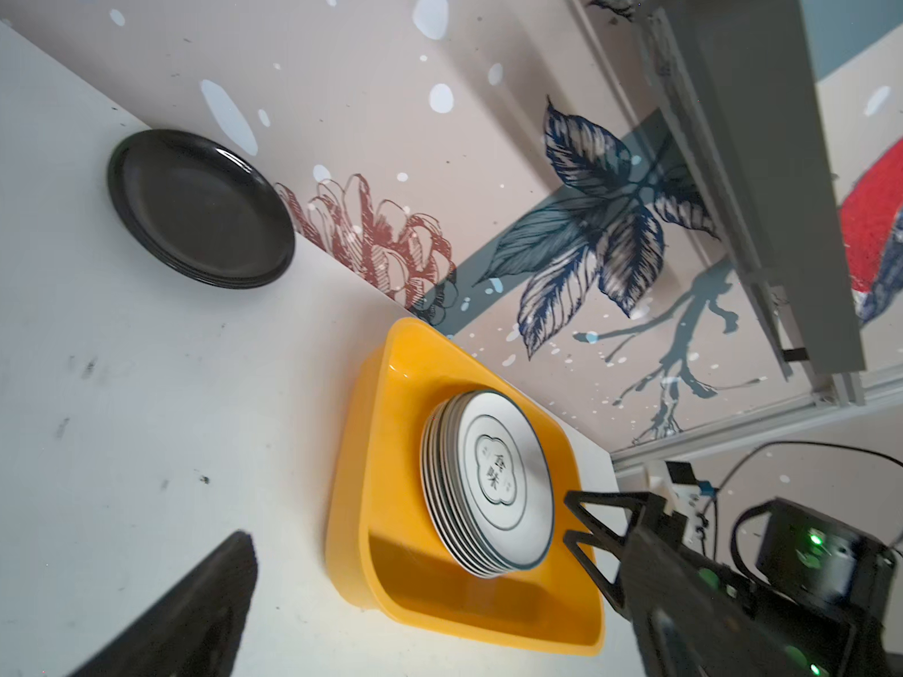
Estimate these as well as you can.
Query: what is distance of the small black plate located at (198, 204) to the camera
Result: 13.5 inches
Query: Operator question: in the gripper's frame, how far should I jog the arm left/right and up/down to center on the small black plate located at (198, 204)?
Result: left 8.3 inches; up 1.0 inches
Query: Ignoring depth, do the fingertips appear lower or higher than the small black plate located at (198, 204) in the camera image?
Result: lower
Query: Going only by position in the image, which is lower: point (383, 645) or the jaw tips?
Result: point (383, 645)
